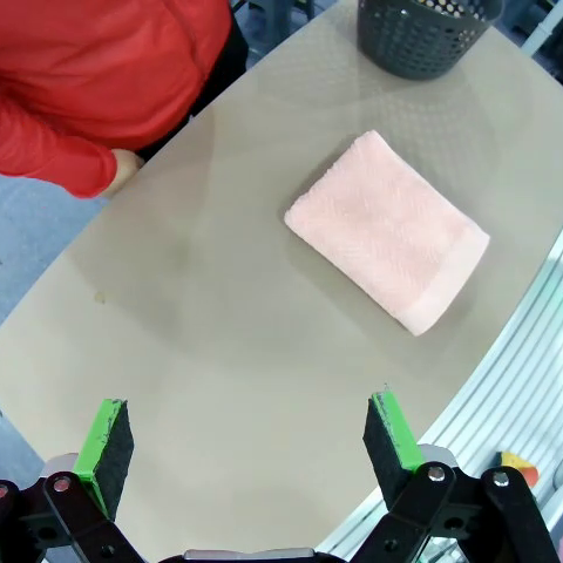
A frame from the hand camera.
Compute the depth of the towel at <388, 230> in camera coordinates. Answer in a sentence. The camera is separated from the towel at <388, 230> by 22.3 inches.
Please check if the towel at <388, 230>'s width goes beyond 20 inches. no
